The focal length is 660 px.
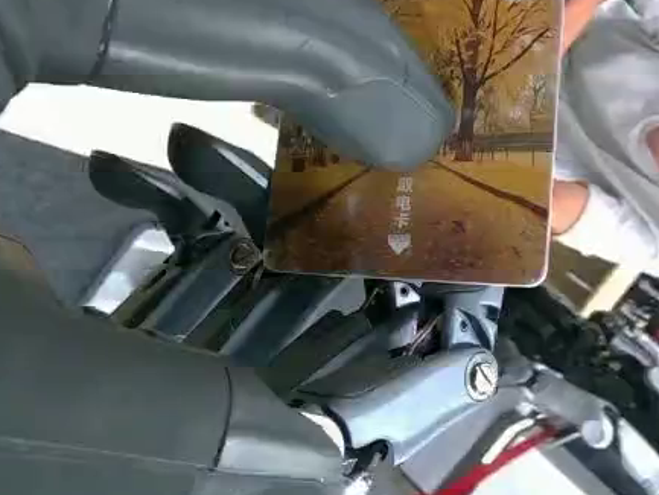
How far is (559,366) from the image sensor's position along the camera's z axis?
196.0 cm

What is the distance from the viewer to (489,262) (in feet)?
0.38

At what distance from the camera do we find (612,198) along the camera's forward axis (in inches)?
40.48

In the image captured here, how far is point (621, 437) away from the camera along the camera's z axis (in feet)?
5.43

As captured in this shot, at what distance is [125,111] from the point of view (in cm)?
47.6

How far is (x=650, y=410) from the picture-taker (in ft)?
5.75

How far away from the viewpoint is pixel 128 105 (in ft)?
1.56
